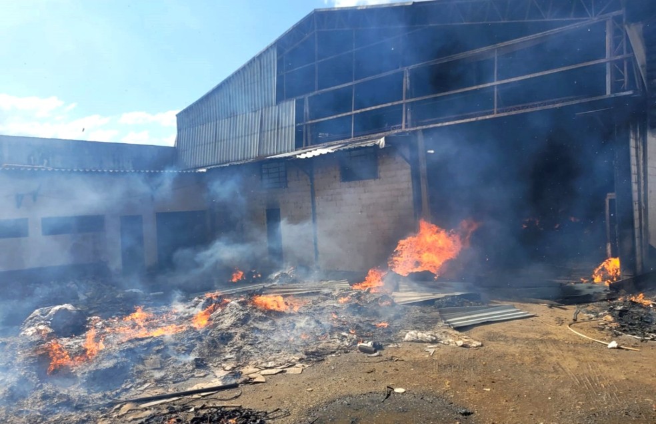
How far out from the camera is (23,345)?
26.2ft

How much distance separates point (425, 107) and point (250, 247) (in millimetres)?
9484

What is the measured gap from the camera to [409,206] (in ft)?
41.9

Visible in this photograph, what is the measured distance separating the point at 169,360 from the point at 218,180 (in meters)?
12.6

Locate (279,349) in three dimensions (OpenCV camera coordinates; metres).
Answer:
(-0.94, 2.66, 7.60)

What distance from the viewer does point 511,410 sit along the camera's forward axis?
5.00 metres

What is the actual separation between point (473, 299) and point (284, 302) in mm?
4962

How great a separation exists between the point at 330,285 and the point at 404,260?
2609 millimetres

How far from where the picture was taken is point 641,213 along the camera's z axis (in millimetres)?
10312

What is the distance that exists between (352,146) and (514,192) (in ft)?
20.2

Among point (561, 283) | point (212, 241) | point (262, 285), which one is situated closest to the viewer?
point (561, 283)

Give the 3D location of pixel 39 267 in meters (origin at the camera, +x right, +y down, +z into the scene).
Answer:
(-10.32, 1.98, 14.11)

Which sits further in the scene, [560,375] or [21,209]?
[21,209]

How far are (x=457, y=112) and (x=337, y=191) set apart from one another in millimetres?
5505

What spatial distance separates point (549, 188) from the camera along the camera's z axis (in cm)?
1391

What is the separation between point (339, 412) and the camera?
5.20 m

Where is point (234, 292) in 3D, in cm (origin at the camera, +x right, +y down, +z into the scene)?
(-298, 257, 1255)

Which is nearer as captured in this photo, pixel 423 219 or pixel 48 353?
pixel 48 353

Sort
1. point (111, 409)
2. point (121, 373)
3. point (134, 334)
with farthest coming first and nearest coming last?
point (134, 334)
point (121, 373)
point (111, 409)

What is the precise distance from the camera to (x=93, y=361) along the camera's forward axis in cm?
709

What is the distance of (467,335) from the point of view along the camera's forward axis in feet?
25.9

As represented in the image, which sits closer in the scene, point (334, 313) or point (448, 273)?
point (334, 313)

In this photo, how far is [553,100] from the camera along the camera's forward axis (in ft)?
36.9
